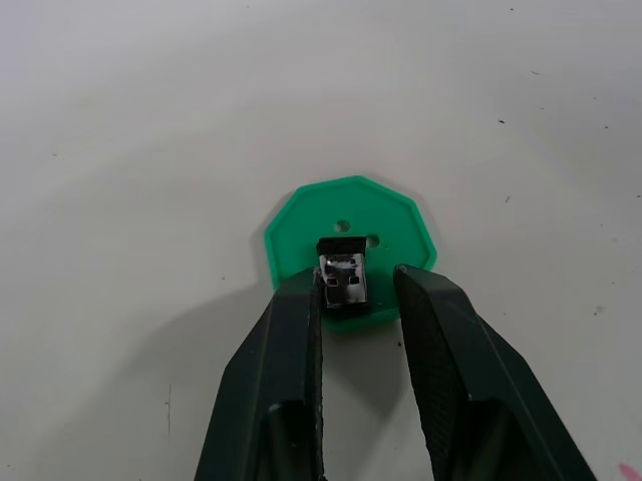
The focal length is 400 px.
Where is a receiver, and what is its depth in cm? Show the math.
Pixel: (341, 277)
Edges: (341, 238), (344, 307)
Apparent span = √((344 − 341)² + (307 − 238)²) = 69 px
True span ≈ 1.9 cm
Depth = focal length × true span / apparent span = 400 × 1.9 / 69 = 11.0 cm
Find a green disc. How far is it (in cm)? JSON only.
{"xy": [396, 220], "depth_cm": 11.8}
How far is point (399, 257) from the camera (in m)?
0.111
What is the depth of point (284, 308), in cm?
7.4
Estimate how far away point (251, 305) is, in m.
0.109
